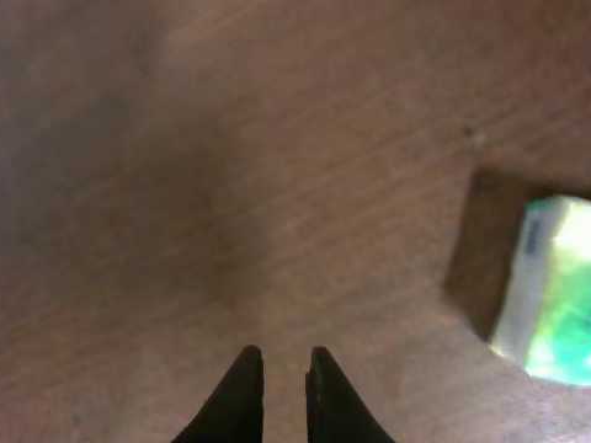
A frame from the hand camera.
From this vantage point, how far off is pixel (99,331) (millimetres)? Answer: 163
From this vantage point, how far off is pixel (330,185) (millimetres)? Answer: 154
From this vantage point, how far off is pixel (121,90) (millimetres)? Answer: 169
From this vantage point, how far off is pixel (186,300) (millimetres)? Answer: 158
